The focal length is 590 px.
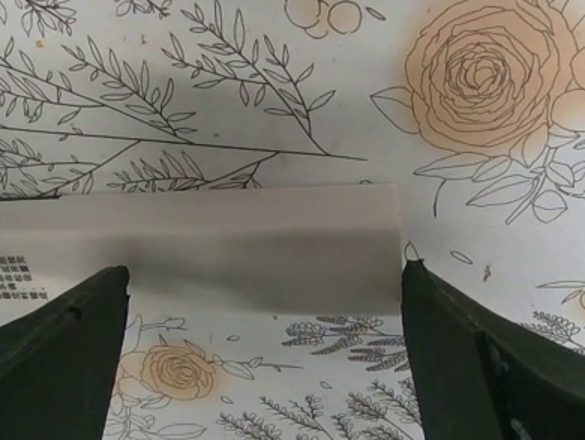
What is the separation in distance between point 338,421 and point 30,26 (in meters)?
0.16

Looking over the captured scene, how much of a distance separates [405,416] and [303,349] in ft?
0.15

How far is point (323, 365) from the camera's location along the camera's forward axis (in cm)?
20.1

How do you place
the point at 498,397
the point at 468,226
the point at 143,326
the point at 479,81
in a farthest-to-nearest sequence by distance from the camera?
the point at 143,326, the point at 468,226, the point at 479,81, the point at 498,397

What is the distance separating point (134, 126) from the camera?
0.542ft

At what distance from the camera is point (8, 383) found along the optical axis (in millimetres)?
81

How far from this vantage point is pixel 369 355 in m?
0.20

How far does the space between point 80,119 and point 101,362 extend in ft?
0.25

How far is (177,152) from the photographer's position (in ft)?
0.55

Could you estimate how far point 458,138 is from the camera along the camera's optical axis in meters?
0.16

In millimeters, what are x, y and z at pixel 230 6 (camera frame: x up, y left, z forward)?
(53, 16, 146)

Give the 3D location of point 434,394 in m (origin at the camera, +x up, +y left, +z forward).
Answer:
(-0.035, -0.029, 0.122)

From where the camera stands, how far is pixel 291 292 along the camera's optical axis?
0.16 metres

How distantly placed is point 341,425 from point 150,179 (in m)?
0.11

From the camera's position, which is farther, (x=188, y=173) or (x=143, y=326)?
(x=143, y=326)

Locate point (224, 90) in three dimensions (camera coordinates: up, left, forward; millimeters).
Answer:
(35, 18, 157)

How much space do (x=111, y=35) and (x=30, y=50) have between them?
2.5cm

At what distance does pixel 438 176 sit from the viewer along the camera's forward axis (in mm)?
162

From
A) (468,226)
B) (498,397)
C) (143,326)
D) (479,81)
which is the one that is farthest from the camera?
(143,326)

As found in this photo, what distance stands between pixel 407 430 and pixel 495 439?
129 millimetres

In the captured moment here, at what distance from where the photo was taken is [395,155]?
0.526 ft

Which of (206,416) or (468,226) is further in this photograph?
(206,416)

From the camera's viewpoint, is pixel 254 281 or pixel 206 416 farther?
pixel 206 416
